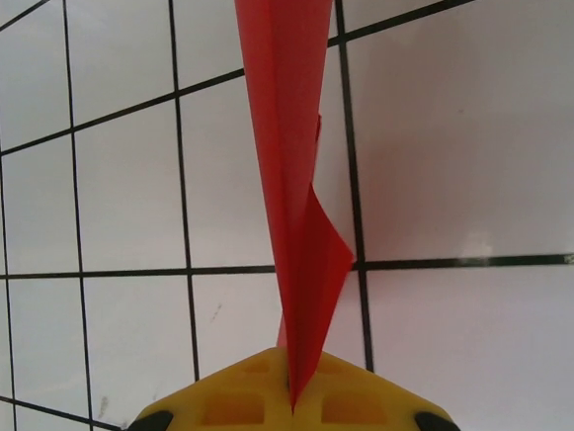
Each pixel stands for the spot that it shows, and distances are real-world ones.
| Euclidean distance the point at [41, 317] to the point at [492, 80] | 325 mm. |
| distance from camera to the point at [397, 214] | 161 mm. |
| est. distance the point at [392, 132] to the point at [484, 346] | 91 mm. |
